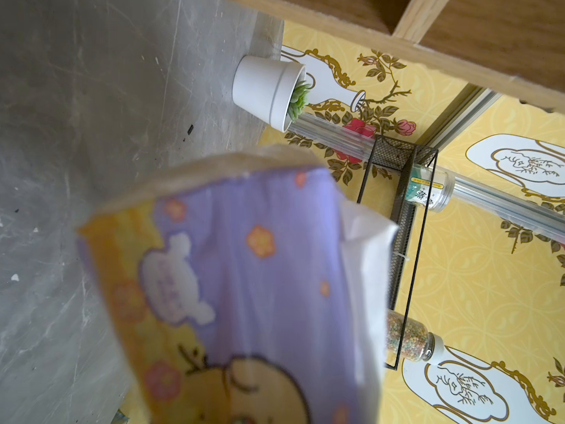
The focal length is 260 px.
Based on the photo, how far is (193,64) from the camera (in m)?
0.262

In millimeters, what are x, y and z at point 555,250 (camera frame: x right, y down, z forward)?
(661, 89, 710)

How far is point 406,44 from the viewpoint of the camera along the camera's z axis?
11.7 cm

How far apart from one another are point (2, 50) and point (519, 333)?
2.884ft

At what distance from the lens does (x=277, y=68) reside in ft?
1.185

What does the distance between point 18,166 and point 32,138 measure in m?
0.016

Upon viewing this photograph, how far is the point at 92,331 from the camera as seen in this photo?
261mm

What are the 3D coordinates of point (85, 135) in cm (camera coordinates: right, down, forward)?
(-13.6, -4.9, 16.9)

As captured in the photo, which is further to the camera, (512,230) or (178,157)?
(512,230)

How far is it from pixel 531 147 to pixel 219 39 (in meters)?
0.651

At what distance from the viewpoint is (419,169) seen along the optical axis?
1.973 ft

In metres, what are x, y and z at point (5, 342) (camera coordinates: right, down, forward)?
(-0.193, 0.085, 0.165)

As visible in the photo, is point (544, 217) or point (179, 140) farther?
point (544, 217)

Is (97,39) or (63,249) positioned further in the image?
(63,249)

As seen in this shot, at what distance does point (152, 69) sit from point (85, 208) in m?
0.118

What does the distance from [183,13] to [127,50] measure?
7.2 cm

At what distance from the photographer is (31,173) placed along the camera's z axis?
0.142 metres

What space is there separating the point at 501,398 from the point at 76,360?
2.448 ft

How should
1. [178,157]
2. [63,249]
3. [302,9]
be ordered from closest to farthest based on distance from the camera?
[302,9] → [63,249] → [178,157]

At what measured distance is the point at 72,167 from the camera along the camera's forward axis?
6.60 inches

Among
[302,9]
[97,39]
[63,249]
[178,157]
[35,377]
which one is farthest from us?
[178,157]

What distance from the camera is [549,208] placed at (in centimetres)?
71.3

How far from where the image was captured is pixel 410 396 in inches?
21.65
